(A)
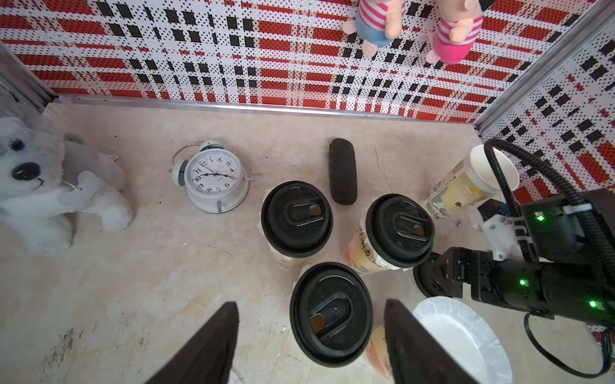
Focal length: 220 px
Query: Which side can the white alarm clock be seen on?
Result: left
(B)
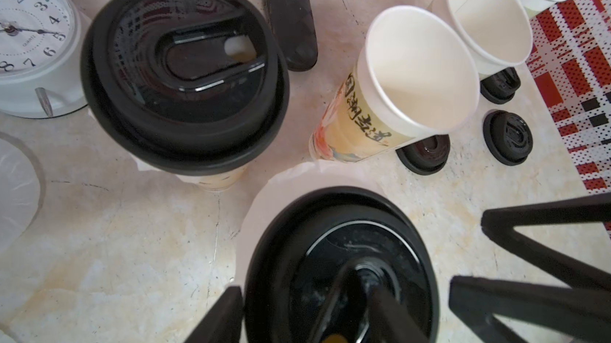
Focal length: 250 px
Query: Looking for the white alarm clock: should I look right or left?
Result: left
